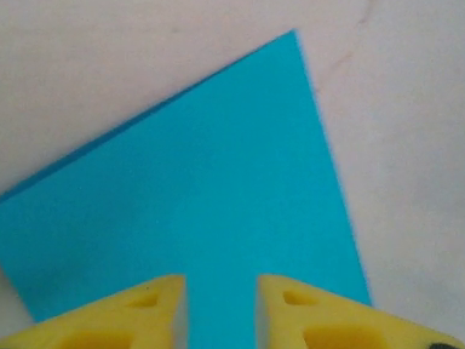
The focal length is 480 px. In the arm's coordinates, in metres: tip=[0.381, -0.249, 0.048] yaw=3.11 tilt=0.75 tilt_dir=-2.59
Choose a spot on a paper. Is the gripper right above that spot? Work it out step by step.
Paper: at (213, 188)
Spot straight below the gripper: (146, 258)
Error right in the image ~ 0.021 m
Error up in the image ~ 0.015 m
Image right, in the arm's axes = (cos(yaw), sin(yaw)) = (cos(3.11), sin(3.11)) = (-1.000, 0.032)
Image up, in the arm's axes = (-sin(yaw), cos(yaw)) = (-0.032, -1.000)
Move = error right * image right + error up * image up = 0.021 * (-1.000, 0.032) + 0.015 * (-0.032, -1.000) = (-0.021, -0.014) m
New position = tip + move = (0.381, -0.249) + (-0.021, -0.014) = (0.360, -0.263) m
Distance to move = sqrt((-0.021)**2 + (-0.014)**2) = 0.025 m
Lined up (within 0.02 m)? 0.025 >= 0.02, so no
